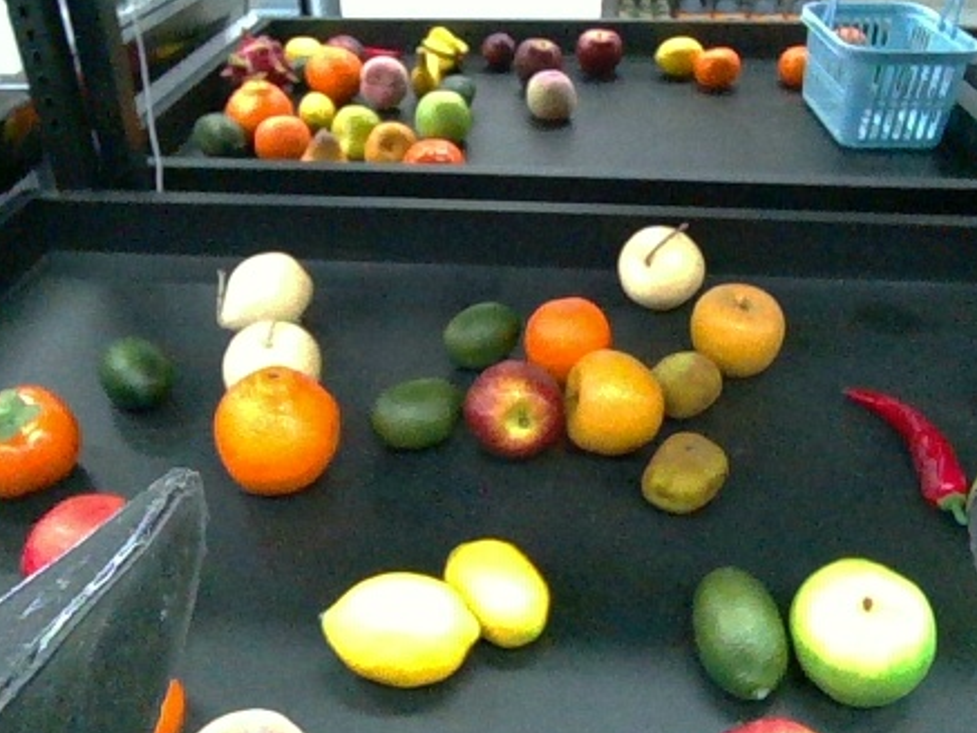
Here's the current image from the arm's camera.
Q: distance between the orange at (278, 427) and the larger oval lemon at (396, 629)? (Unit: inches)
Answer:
7.9
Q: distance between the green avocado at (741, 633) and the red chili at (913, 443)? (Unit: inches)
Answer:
10.9
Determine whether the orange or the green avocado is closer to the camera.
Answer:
green avocado
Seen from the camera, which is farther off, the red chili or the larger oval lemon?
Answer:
red chili
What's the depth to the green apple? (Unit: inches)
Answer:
20.5
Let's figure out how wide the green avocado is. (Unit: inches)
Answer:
2.2
